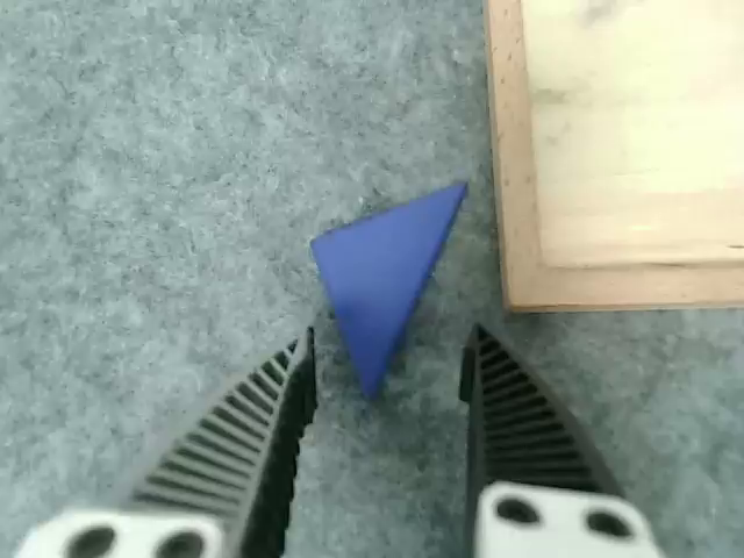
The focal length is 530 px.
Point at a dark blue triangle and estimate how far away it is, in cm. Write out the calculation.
Pixel: (383, 272)
Edge pixels: (311, 242), (423, 292)
Apparent span = sqrt((423 - 311)^2 + (292 - 242)^2) = 123 px
Actual span: about 2.9 cm
Distance = focal length * actual span / apparent span = 530 * 2.9 / 123 = 12.5 cm
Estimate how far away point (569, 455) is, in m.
0.09
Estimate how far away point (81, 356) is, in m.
0.13
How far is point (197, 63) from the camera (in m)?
0.14
